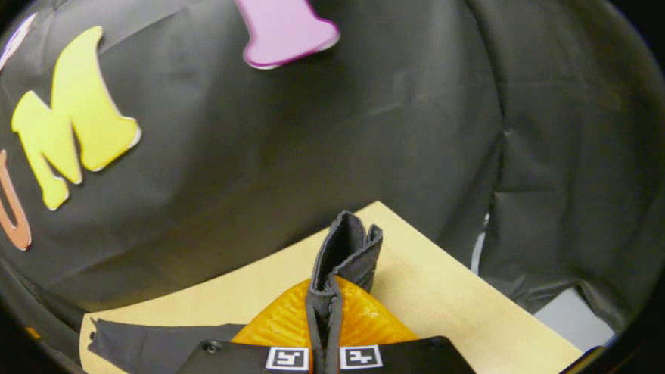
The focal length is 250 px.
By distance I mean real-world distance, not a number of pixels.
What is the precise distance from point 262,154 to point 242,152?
27 mm

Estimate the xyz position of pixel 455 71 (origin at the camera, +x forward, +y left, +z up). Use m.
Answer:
(0.359, -0.231, 0.238)

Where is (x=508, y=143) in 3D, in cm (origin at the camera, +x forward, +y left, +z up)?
(51.8, -47.4, 12.7)

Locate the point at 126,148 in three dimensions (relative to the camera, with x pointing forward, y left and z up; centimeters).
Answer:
(23.6, 27.7, 5.7)

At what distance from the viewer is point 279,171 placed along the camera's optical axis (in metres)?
0.326

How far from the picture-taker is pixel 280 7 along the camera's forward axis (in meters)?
0.226

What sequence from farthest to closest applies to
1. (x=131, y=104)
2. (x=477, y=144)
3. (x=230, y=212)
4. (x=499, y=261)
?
(x=499, y=261) → (x=477, y=144) → (x=230, y=212) → (x=131, y=104)

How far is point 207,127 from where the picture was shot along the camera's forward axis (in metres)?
0.268

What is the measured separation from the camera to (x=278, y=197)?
0.344 meters

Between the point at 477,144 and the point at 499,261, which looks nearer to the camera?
the point at 477,144

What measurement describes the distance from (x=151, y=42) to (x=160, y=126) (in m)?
0.137

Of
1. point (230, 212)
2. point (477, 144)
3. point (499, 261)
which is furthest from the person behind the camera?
point (499, 261)

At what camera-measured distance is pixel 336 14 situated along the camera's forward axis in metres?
0.251

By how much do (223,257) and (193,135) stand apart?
23.1 cm

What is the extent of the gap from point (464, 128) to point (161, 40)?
54.2 cm

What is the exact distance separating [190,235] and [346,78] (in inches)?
13.72

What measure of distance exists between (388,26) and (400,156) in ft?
0.788

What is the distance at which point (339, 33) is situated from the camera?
10.49 inches

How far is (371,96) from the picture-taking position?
324 millimetres

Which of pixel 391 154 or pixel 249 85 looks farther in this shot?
pixel 391 154

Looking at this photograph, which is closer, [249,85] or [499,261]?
[249,85]

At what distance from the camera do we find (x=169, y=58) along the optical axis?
21.4cm

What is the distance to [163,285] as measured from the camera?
34.0 cm
